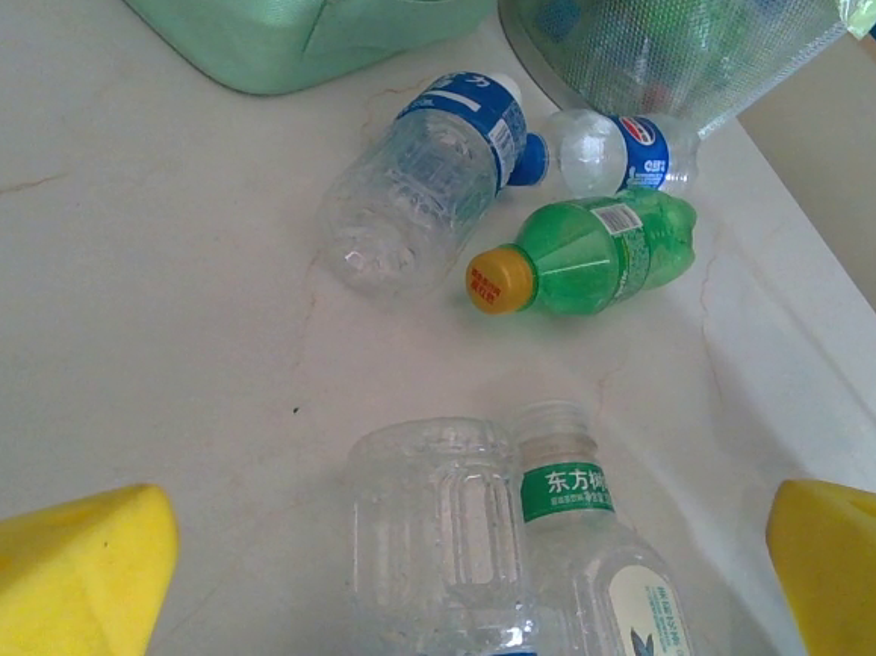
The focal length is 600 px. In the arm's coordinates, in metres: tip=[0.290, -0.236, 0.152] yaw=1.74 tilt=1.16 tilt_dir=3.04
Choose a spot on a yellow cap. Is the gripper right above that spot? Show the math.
Yellow cap: at (501, 280)
Spot straight below the gripper: (249, 620)
Gap right in the image: about 0.073 m
Gap up in the image: about 0.134 m
Image right, in the arm's axes = (cos(yaw), sin(yaw)) = (cos(1.74), sin(1.74)) = (-0.168, 0.986)
Image up, in the arm's axes = (-sin(yaw), cos(yaw)) = (-0.986, -0.168)
Move = gap right * image right + gap up * image up = 0.073 * (-0.168, 0.986) + 0.134 * (-0.986, -0.168) = (-0.144, 0.049) m
New position = tip + move = (0.290, -0.236) + (-0.144, 0.049) = (0.146, -0.187) m
Distance to move = sqrt((-0.144)^2 + 0.049^2) = 0.152 m
Lined up (within 0.02 m)? 0.152 >= 0.02, so no
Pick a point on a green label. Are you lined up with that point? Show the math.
Green label: at (566, 490)
Spot straight below the gripper: (249, 620)
Gap right in the image: about 0.101 m
Gap up in the image: about 0.046 m
Image right, in the arm's axes = (cos(yaw), sin(yaw)) = (cos(1.74), sin(1.74)) = (-0.168, 0.986)
Image up, in the arm's axes = (-sin(yaw), cos(yaw)) = (-0.986, -0.168)
Move = gap right * image right + gap up * image up = 0.101 * (-0.168, 0.986) + 0.046 * (-0.986, -0.168) = (-0.062, 0.092) m
New position = tip + move = (0.290, -0.236) + (-0.062, 0.092) = (0.228, -0.144) m
Distance to move = sqrt((-0.062)^2 + 0.092^2) = 0.111 m
Lined up (within 0.02 m)? 0.111 >= 0.02, so no
